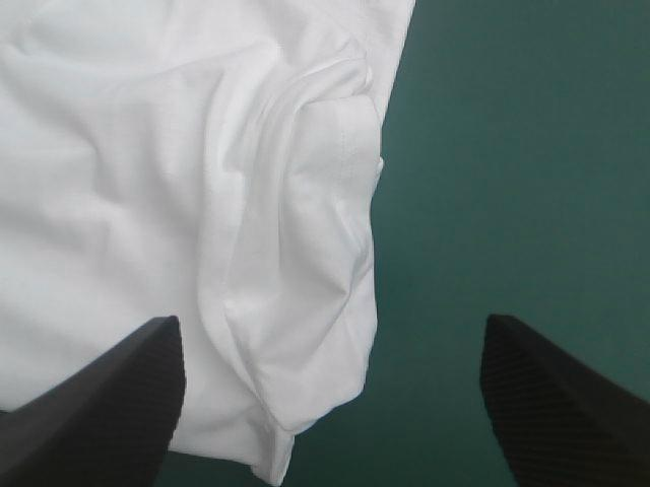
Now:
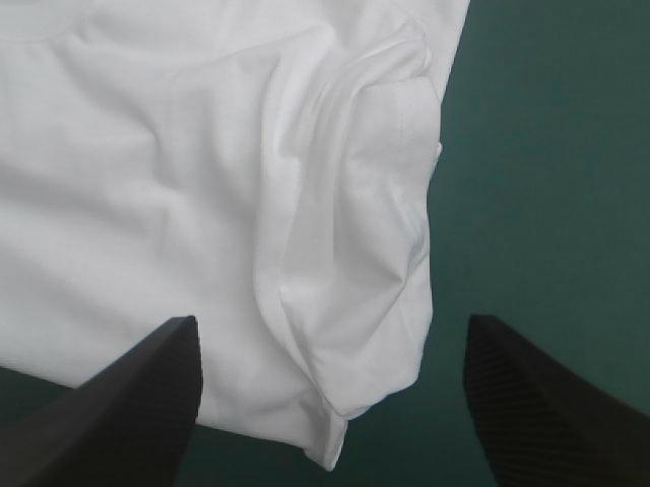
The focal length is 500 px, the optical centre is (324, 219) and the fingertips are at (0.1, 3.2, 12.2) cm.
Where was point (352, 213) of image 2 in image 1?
[296, 228]
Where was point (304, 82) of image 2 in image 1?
[248, 97]
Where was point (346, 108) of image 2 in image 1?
[289, 123]
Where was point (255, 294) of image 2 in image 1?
[199, 310]
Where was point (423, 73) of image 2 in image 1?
[364, 91]
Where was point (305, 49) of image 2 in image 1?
[249, 64]
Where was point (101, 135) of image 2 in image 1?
[38, 148]
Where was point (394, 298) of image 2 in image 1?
[338, 311]
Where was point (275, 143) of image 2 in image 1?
[219, 158]
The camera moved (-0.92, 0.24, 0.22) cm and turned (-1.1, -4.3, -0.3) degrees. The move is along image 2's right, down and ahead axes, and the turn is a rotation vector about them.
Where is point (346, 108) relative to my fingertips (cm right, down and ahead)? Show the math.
Match in image 1: (289, 123)
Lens distortion: small
Without the rotation = (289, 123) rotated by (1.1, 4.3, 0.3) degrees = (327, 113)
Parallax in x = 327 − 346 = -19 px
Pixels from centre = 327 − 324 = 3 px
Depth = (focal length × move right − pixels from centre × move ahead) ÷ parallax = (500 × (-0.92) − 3 × 0.22) ÷ (-19) = (-460 − 0.66) ÷ (-19) = -460.66 ÷ (-19) = 24.2 cm
Right of the camera = (x − centre x) × depth ÷ focal length = (346 − 324) × 24.2 ÷ 500 = 1.1 cm
Down from the camera = (y − centre y) × depth ÷ focal length = (108 − 219) × 24.2 ÷ 500 = -5.4 cm
Offset = (right, down, depth) − fingertips = (1.1, -5.4, 24.2) − (0.1, 3.2, 12.2) = (1.0, -8.6, 12.0) cm
If I closed now, would that point be between the fingertips? no
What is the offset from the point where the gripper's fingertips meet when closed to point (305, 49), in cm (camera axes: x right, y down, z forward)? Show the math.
Match in image 1: (249, 64)
Lens distortion: small
Without the rotation = (249, 64) rotated by (1.1, 4.3, 0.3) degrees = (288, 54)
Parallax in x = 288 − 305 = -17 px
Pixels from centre = 288 − 324 = -36 px
Depth = (focal length × move right − pixels from centre × move ahead) ÷ parallax = (500 × (-0.92) − (-36) × 0.22) ÷ (-17) = (-460 − (-7.92)) ÷ (-17) = -452.08 ÷ (-17) = 26.6 cm
Right of the camera = (x − centre x) × depth ÷ focal length = (305 − 324) × 26.6 ÷ 500 = -1.0 cm
Down from the camera = (y − centre y) × depth ÷ focal length = (49 − 219) × 26.6 ÷ 500 = -9.0 cm
Offset = (right, down, depth) − fingertips = (-1.0, -9.0, 26.6) − (0.1, 3.2, 12.2) = (-1.1, -12.2, 14.4) cm
If I closed now, would that point be between the fingertips? no
